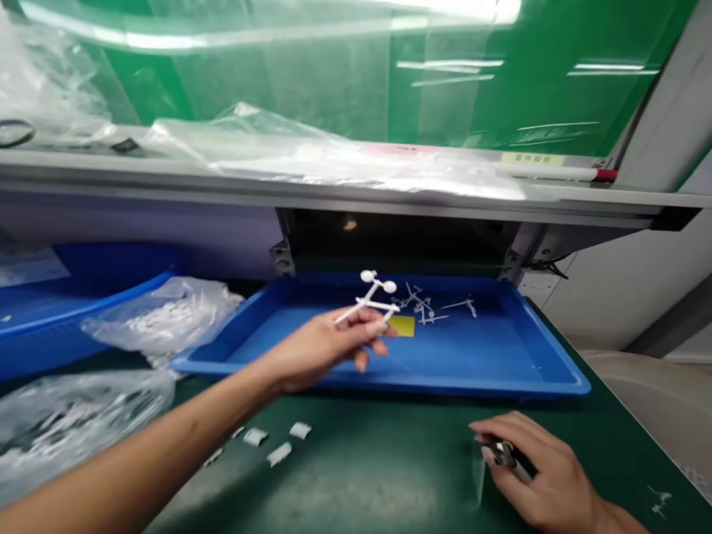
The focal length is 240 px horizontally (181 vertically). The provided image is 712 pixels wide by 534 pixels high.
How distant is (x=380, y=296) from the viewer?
59.0 cm

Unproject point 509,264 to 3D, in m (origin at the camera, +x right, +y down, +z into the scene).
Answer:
(0.318, -0.007, 0.433)

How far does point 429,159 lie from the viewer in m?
0.349

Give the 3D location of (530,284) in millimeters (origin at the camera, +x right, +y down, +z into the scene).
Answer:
(414, 56, 486)

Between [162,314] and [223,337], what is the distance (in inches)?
4.49

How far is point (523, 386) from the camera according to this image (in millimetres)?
281

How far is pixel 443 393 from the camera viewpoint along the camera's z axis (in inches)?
13.30

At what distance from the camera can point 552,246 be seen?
0.450 m

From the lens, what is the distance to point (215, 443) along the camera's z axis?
0.229 m

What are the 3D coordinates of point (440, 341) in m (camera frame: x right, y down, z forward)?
(0.164, 0.194, 0.433)

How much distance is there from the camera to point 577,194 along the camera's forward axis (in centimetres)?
22.0

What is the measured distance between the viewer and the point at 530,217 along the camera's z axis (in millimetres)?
240

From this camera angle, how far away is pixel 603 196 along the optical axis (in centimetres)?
21.4
